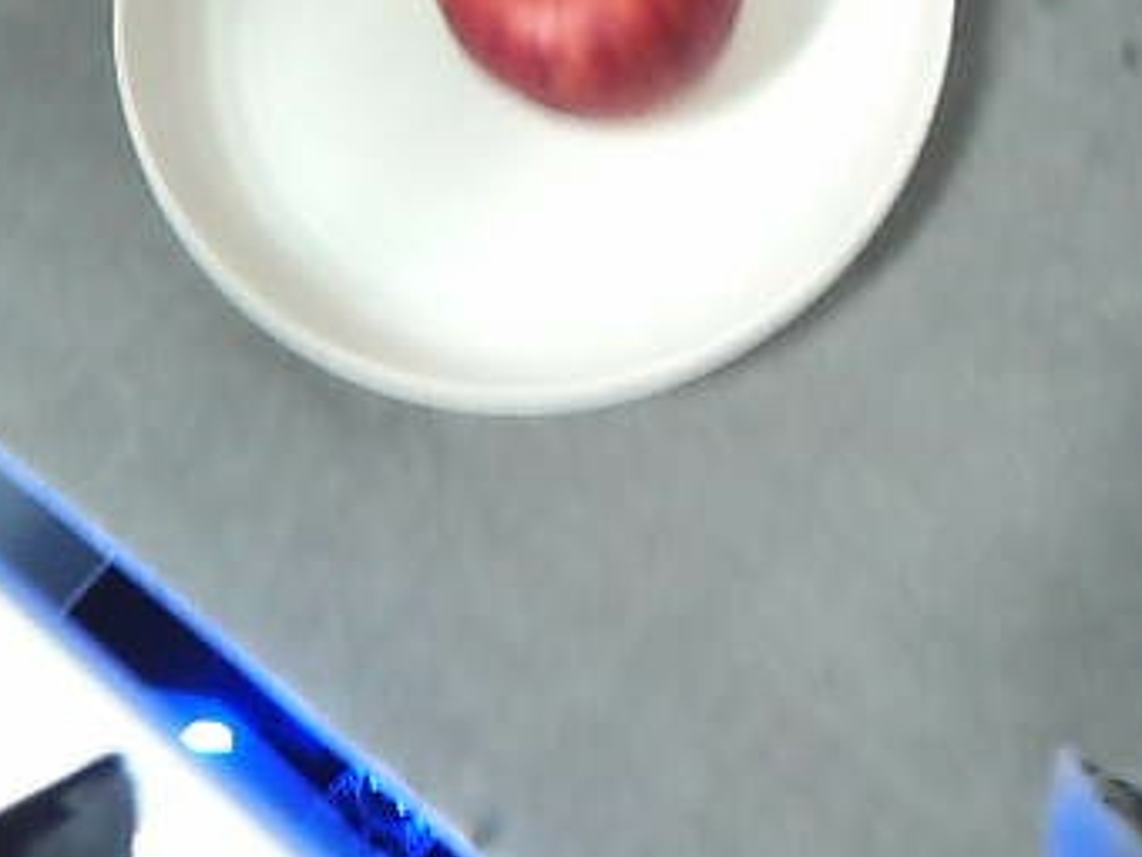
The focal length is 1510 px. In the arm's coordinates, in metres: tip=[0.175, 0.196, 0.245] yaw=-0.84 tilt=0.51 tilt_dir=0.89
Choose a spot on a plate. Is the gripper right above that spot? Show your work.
Plate: at (468, 247)
Where the gripper would land: (700, 740)
Error right in the image: about -0.058 m
Error up in the image: about 0.120 m
Image right, in the arm's axes = (cos(yaw), sin(yaw)) = (cos(-0.84), sin(-0.84)) = (0.667, -0.745)
Image up, in the arm's axes = (-sin(yaw), cos(yaw)) = (0.745, 0.667)
Move = error right * image right + error up * image up = -0.058 * (0.667, -0.745) + 0.120 * (0.745, 0.667) = (0.051, 0.123) m
New position = tip + move = (0.175, 0.196) + (0.051, 0.123) = (0.226, 0.319) m
Distance to move = sqrt(0.051^2 + 0.123^2) = 0.133 m
Lined up (within 0.02 m)? 0.133 >= 0.02, so no
